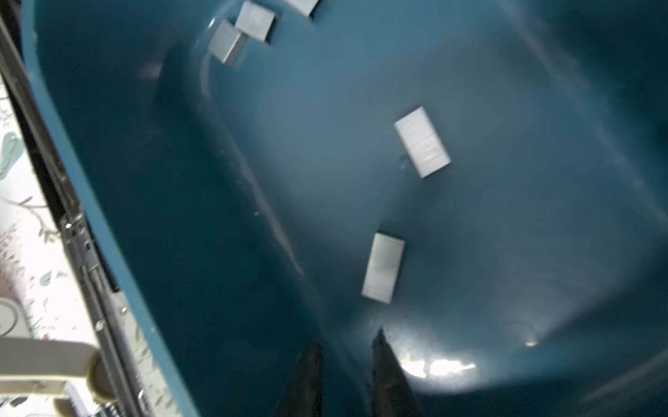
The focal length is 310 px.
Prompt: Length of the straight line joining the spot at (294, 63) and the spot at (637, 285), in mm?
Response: Roughly 156 millimeters

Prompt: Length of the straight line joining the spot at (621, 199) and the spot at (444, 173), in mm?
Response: Roughly 61 millimeters

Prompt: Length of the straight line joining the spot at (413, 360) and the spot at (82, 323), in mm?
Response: Roughly 190 millimeters

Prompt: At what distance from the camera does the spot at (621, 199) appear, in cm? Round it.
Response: Roughly 11 centimeters

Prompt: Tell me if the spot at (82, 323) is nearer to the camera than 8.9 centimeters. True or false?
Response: False

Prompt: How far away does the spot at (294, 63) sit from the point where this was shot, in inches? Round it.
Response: Roughly 5 inches

